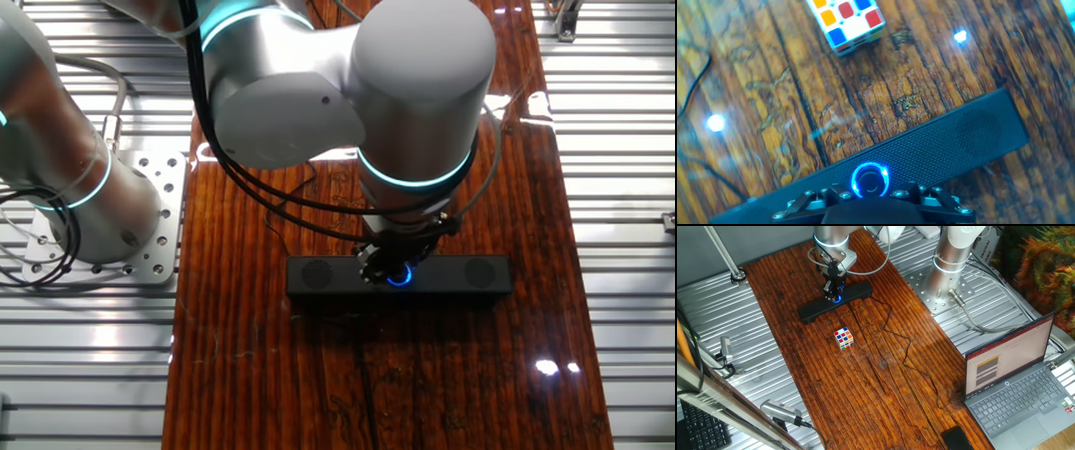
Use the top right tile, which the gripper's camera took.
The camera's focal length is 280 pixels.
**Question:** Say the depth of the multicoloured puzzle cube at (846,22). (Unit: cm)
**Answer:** Around 26.7 centimeters.

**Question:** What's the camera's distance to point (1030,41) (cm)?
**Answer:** Around 32.9 centimeters.

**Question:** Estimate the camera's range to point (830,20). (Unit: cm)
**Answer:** Around 26.6 centimeters.

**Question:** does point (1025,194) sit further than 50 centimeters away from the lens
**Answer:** No.

